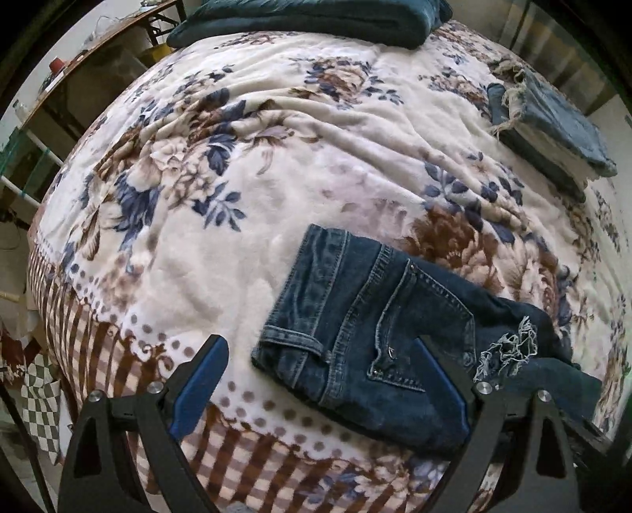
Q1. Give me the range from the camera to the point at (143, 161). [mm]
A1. 270 millimetres

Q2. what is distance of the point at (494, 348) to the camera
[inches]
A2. 8 inches

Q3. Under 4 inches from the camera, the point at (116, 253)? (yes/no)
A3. no

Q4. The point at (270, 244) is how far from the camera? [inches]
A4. 9 inches

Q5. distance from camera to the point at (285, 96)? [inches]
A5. 12 inches

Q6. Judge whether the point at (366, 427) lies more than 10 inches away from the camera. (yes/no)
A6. no

